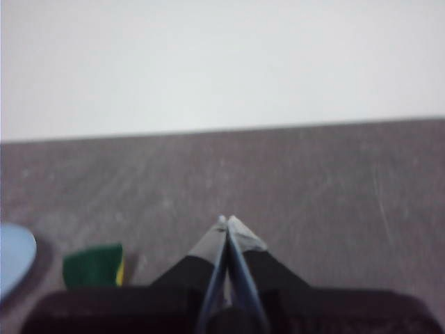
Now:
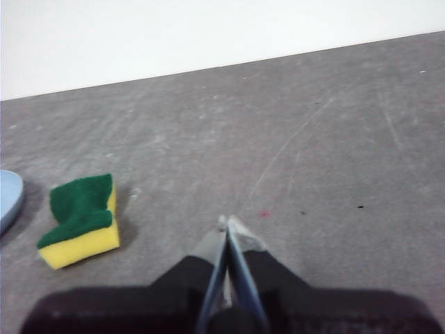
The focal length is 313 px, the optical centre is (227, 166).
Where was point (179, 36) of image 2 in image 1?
[192, 99]
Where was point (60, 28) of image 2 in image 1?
[82, 83]
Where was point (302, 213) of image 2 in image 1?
hidden
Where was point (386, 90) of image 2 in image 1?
[381, 176]
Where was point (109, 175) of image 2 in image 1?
[120, 246]
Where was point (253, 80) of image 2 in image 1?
[258, 148]
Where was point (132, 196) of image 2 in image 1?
[139, 267]
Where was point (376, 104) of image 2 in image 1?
[372, 190]
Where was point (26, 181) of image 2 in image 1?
[37, 239]
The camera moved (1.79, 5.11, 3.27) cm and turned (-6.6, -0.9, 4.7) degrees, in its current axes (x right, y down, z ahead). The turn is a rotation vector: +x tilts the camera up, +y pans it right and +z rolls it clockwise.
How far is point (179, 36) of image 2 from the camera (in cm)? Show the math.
Same point in image 1: (192, 99)
Lens distortion: small
Without the rotation = (192, 99) rotated by (6.6, 0.9, -4.7) degrees = (189, 63)
Disparity in y = 63 - 36 = 27 px
Pixels from centre = 63 - 166 = -103 px
Depth = (focal length × move down - pixels from centre × move ahead) / disparity = (313 × 5.11 - (-103) × 3.27) / 27 = (1599.43 - (-336.81)) / 27 = 1936.24 / 27 = 71.7 cm
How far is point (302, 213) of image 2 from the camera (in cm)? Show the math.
Same point in image 1: hidden, so can't triangulate
Estimated depth ≈ 29.9 cm
